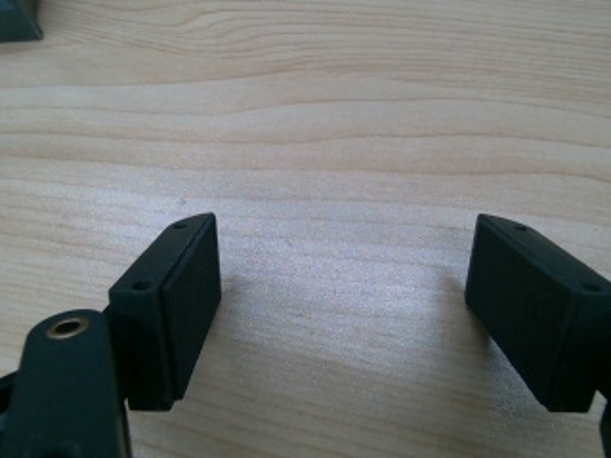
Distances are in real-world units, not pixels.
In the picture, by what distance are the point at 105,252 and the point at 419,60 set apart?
0.400 ft

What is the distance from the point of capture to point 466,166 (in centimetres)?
12.6

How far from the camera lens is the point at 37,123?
135 mm

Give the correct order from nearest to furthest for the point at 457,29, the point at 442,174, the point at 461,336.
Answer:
1. the point at 461,336
2. the point at 442,174
3. the point at 457,29

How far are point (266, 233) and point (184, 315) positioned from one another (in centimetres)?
4.7

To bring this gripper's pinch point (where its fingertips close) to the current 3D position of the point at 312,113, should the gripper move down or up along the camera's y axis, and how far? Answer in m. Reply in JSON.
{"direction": "up", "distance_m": 0.044}

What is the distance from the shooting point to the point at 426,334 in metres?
0.102

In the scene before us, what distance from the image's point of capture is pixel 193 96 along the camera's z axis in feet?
0.460

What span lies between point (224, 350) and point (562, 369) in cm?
7.1

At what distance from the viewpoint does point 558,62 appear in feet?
0.488

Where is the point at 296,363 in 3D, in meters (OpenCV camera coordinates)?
(-0.002, 0.032, 0.099)

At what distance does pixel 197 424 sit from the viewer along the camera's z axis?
3.66 inches

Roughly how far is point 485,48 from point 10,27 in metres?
0.172

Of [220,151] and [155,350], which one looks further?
[220,151]

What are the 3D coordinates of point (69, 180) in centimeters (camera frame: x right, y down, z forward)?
(-7.0, -1.5, 12.4)

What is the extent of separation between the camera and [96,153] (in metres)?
0.129

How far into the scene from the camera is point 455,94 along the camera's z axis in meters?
0.141

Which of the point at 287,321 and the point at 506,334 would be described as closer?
the point at 506,334

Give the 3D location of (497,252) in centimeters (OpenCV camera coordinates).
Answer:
(3.8, 0.5, 8.2)

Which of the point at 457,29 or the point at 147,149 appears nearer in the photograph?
the point at 147,149

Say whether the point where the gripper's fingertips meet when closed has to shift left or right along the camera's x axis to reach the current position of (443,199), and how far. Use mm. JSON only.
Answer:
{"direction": "right", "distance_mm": 30}

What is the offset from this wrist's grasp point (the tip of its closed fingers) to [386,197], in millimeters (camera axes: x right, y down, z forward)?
(14, -16, 9)

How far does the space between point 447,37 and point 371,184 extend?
0.075m

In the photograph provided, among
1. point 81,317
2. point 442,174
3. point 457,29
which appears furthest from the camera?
point 457,29

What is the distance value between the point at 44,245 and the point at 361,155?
9.4 cm

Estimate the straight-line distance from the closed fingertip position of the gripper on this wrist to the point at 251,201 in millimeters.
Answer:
31

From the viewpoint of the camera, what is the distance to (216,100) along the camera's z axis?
0.139 m
